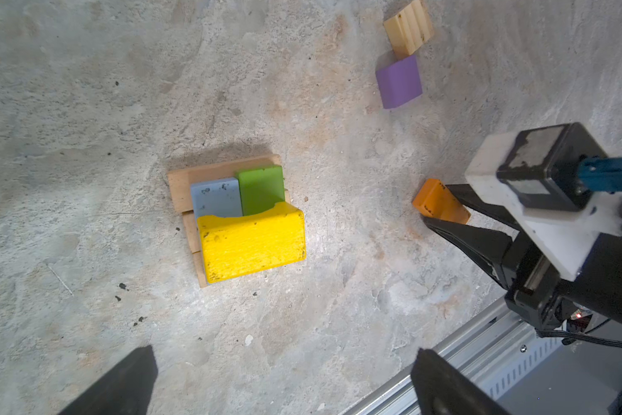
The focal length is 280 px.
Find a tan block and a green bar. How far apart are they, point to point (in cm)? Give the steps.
Tan block: at (409, 25), depth ≈ 21.5 cm
Green bar: at (261, 192), depth ≈ 18.0 cm
Gap in the image plane ≈ 16.5 cm
Depth gap = 21.5 - 18.0 = 3.5 cm
Distance = √(gap in the image plane² + depth gap²) = √(16.5² + 3.5²) = 16.9 cm
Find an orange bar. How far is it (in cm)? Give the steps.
Pixel: (437, 203)
Opposite edges: (431, 217), (453, 195)
Apparent span = √((453 - 431)² + (217 - 195)²) = 31 px
True span ≈ 2.9 cm
Distance = focal length × true span / apparent span = 280 × 2.9 / 31 = 26.2 cm
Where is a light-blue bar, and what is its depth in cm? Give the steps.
Pixel: (217, 199)
Opposite edges: (192, 203), (240, 196)
Apparent span = √((240 - 192)² + (203 - 196)²) = 49 px
True span ≈ 2.8 cm
Distance = focal length × true span / apparent span = 280 × 2.8 / 49 = 16.0 cm
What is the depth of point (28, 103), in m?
0.154
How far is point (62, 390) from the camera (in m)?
0.185
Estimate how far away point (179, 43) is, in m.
0.175
